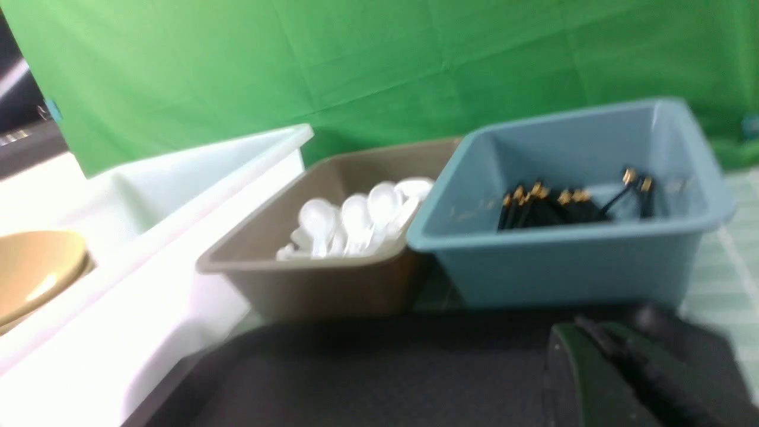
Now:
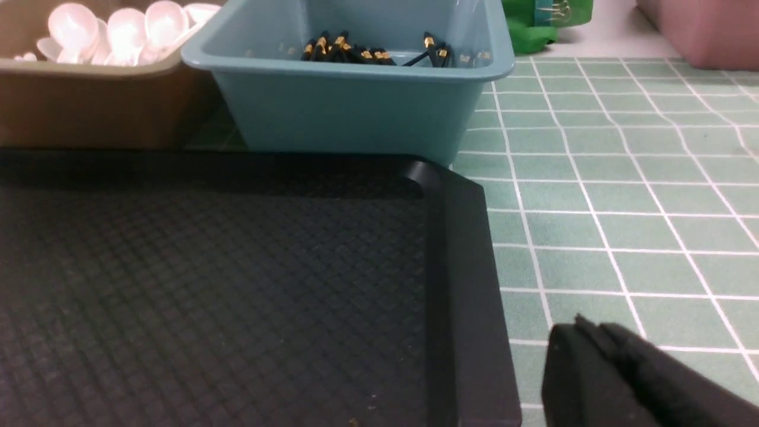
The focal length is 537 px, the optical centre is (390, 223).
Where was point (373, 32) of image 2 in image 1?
[567, 170]
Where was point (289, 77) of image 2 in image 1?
[504, 246]
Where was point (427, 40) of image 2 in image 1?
[626, 175]
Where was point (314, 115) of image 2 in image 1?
[530, 274]
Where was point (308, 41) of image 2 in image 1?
[505, 193]
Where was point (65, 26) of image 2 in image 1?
[311, 218]
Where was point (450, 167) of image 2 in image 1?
[683, 309]
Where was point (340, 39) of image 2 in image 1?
[536, 187]
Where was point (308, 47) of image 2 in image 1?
[506, 200]
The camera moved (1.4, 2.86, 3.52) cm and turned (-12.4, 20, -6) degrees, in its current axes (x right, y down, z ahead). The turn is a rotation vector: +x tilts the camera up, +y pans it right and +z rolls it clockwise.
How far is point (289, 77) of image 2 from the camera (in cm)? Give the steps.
Match in image 1: (504, 246)
Lens distortion: small
With the camera's turn undone = (504, 246) rotated by (12.4, -20, 6) degrees = (317, 130)
Parallax in y = 130 − 77 = 53 px
Pixels from centre = 130 − 223 = -93 px
Depth = (focal length × move down − pixels from centre × move ahead) ÷ parallax = (537 × 2.86 − (-93) × 3.52) ÷ 53 = (1535.82 − (-327.36)) ÷ 53 = 1863.18 ÷ 53 = 35.2 cm
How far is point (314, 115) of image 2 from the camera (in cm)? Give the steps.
Match in image 1: (530, 274)
Lens distortion: small
With the camera's turn undone = (530, 274) rotated by (12.4, -20, 6) degrees = (339, 161)
Parallax in y = 161 − 115 = 46 px
Pixels from centre = 161 − 223 = -62 px
Depth = (focal length × move down − pixels from centre × move ahead) ÷ parallax = (537 × 2.86 − (-62) × 3.52) ÷ 46 = (1535.82 − (-218.24)) ÷ 46 = 1754.06 ÷ 46 = 38.1 cm
